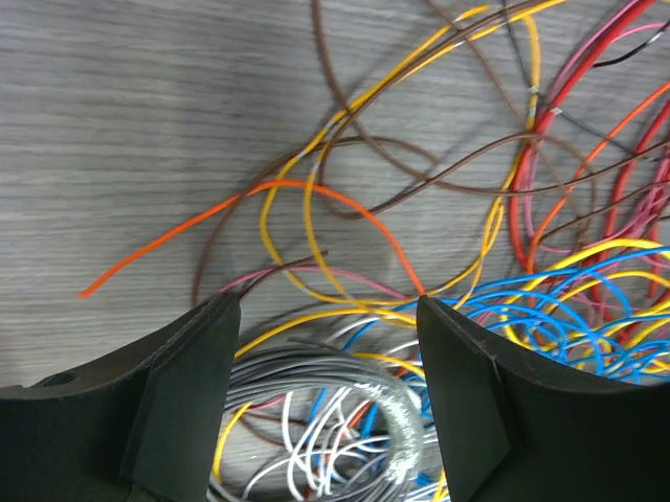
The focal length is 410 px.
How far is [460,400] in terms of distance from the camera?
0.325 ft

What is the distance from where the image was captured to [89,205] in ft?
0.413

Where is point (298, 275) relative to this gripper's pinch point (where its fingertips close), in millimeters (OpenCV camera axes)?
(-11, -10, 6)

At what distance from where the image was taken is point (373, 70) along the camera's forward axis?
0.130 m

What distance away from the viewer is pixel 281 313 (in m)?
0.161

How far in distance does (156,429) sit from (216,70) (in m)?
0.096

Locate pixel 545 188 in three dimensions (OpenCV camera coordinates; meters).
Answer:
(0.085, -0.026, 0.166)

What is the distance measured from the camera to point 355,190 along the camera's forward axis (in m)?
0.146

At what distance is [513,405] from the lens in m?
0.071

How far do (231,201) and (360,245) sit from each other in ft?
0.165

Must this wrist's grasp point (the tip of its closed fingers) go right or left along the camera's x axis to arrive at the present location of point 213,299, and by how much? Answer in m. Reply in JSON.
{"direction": "left", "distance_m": 0.036}

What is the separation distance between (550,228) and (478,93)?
0.071m

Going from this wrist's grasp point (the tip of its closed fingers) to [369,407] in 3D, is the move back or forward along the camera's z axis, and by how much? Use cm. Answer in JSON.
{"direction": "forward", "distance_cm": 4.5}

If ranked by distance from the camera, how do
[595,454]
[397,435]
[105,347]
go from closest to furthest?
[595,454] < [105,347] < [397,435]

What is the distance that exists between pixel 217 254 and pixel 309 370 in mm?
56

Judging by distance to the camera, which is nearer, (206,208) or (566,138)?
(206,208)

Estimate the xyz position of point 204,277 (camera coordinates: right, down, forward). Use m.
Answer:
(-0.047, 0.009, 0.146)

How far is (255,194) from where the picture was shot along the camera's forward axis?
0.137m

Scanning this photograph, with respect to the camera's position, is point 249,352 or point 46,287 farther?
point 249,352

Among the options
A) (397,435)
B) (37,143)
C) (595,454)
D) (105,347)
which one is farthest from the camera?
(397,435)

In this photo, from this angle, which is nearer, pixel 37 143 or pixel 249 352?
pixel 37 143

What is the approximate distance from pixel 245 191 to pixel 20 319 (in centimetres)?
8.7

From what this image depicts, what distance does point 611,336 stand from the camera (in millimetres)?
205

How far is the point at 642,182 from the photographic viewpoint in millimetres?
180

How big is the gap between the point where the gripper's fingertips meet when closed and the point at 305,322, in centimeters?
2.0

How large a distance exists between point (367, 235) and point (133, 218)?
0.081 meters

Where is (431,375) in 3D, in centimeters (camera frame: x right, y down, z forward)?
(2.9, 3.7, 12.5)
